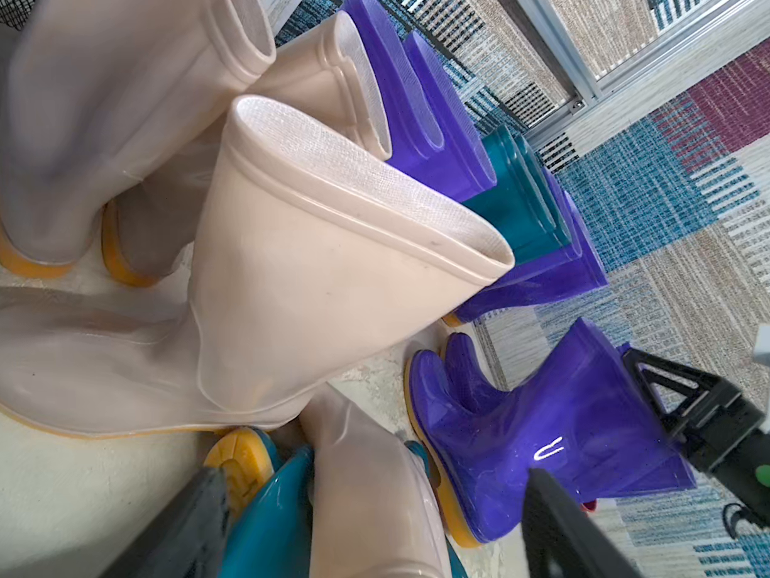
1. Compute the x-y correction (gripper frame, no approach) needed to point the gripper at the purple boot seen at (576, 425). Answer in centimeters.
Right: 21.1 cm, then down: 26.8 cm
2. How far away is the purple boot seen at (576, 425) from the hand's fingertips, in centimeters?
42.8 cm
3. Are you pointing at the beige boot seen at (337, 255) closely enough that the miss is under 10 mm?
No
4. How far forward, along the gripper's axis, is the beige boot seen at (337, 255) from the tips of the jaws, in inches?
4.6 in
